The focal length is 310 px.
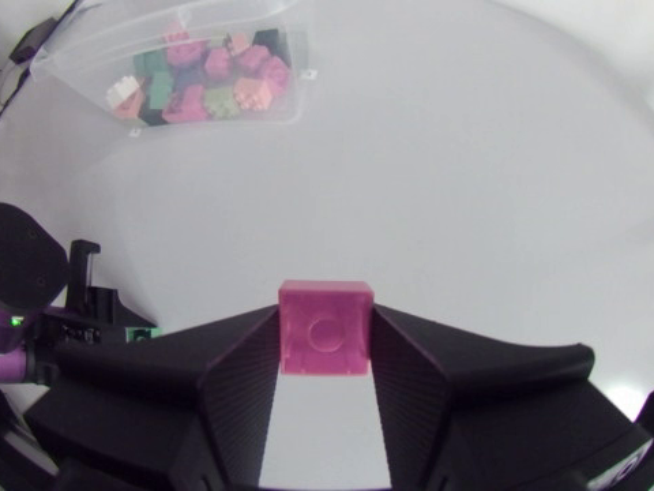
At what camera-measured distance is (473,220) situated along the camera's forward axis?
0.885 feet

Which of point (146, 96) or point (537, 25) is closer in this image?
point (146, 96)

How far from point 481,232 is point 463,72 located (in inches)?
7.87

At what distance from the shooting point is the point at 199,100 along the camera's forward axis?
0.266m

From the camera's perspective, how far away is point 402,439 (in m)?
0.068

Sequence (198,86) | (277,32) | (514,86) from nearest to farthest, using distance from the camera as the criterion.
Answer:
(277,32)
(198,86)
(514,86)

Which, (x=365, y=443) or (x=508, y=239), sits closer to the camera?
(x=365, y=443)

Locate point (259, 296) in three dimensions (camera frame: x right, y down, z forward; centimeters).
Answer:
(-6.1, 4.6, 27.3)

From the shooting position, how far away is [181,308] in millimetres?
276

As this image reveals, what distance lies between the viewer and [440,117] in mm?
294

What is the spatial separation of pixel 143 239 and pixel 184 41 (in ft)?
0.693

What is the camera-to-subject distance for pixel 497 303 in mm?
252

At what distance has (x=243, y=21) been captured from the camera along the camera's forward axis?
0.461 feet

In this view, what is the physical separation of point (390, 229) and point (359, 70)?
193mm

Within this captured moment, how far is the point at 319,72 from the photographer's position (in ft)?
1.046

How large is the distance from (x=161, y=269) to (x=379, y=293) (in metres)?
0.217

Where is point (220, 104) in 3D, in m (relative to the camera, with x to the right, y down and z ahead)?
(-0.108, -0.140, 0.275)
